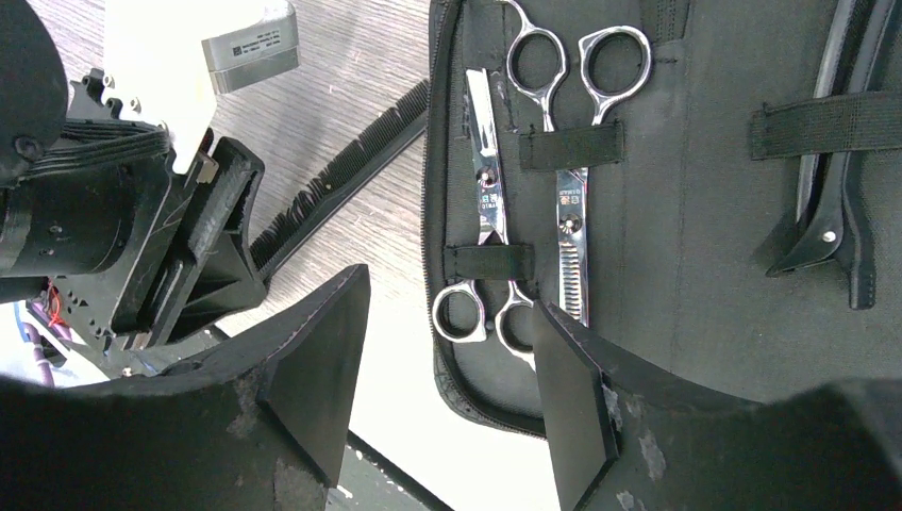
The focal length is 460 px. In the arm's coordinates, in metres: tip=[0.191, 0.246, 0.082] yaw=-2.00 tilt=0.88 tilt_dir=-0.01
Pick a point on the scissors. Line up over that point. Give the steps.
Scissors: at (571, 178)
Where the gripper would land: (506, 284)
Error right in the image ≈ 0.028 m
Error up in the image ≈ 0.045 m
Image right, in the arm's axes = (cos(yaw), sin(yaw)) = (cos(-2.00), sin(-2.00)) = (-0.416, -0.909)
Image up, in the arm's axes = (-sin(yaw), cos(yaw)) = (0.909, -0.416)
Move = error right · image right + error up · image up = 0.028 · (-0.416, -0.909) + 0.045 · (0.909, -0.416) = (0.029, -0.044) m
Target = tip + move = (0.191, 0.246) + (0.029, -0.044) = (0.220, 0.202) m
Length of the move = √(0.029² + (-0.044)²) = 0.053 m
Lined up before moving (within 0.02 m)? 0.053 ≥ 0.02, so no
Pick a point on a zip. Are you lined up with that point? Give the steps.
Zip: at (439, 100)
Where the gripper would land: (506, 284)
Error right in the image ≈ -0.031 m
Error up in the image ≈ 0.080 m
Image right, in the arm's axes = (cos(yaw), sin(yaw)) = (cos(-2.00), sin(-2.00)) = (-0.416, -0.909)
Image up, in the arm's axes = (-sin(yaw), cos(yaw)) = (0.909, -0.416)
Move = error right · image right + error up · image up = -0.031 · (-0.416, -0.909) + 0.080 · (0.909, -0.416) = (0.086, -0.005) m
Target = tip + move = (0.191, 0.246) + (0.086, -0.005) = (0.277, 0.241) m
Length of the move = √(0.086² + (-0.005)²) = 0.086 m
Lined up (within 0.02 m)? 0.086 ≥ 0.02, so no
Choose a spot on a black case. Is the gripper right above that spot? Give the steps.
Black case: at (753, 334)
Where the gripper would land: (506, 284)
Error right in the image ≈ 0.094 m
Error up in the image ≈ -0.012 m
Image right, in the arm's axes = (cos(yaw), sin(yaw)) = (cos(-2.00), sin(-2.00)) = (-0.416, -0.909)
Image up, in the arm's axes = (-sin(yaw), cos(yaw)) = (0.909, -0.416)
Move = error right · image right + error up · image up = 0.094 · (-0.416, -0.909) + (-0.012) · (0.909, -0.416) = (-0.050, -0.080) m
Target = tip + move = (0.191, 0.246) + (-0.050, -0.080) = (0.141, 0.166) m
Length of the move = √((-0.050)² + (-0.080)²) = 0.094 m
Lined up (within 0.02 m)? 0.094 ≥ 0.02, so no
